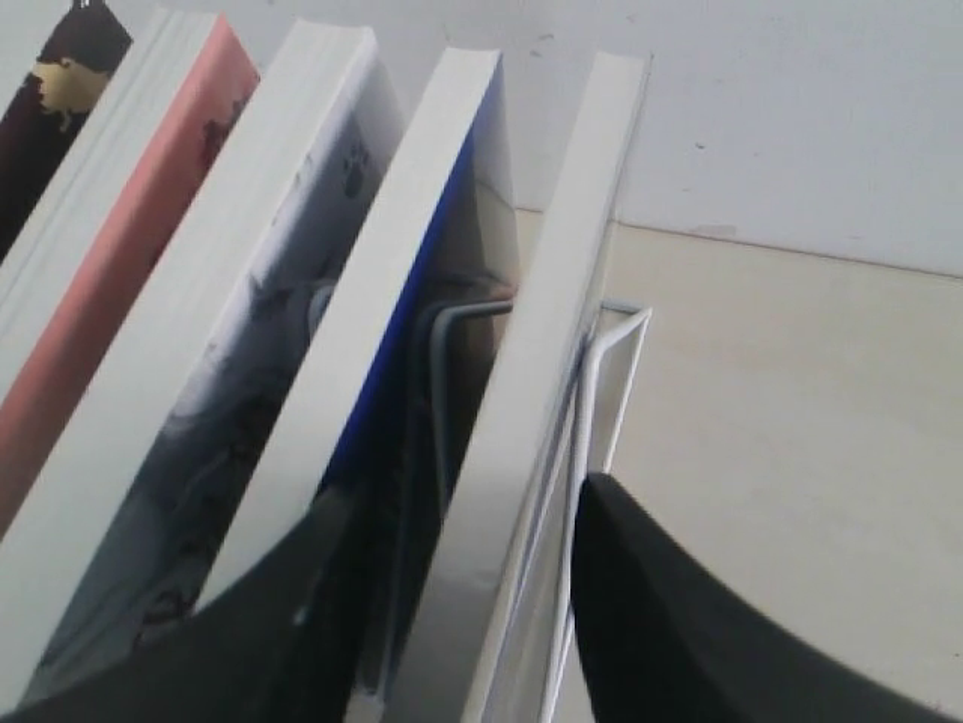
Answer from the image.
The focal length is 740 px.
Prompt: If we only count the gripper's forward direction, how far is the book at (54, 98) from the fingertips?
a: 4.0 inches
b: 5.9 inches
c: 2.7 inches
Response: a

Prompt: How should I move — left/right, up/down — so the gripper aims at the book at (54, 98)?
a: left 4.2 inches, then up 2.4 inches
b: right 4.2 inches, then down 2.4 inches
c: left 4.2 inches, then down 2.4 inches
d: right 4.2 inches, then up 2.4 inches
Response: a

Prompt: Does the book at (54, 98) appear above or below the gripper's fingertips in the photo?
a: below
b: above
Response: b

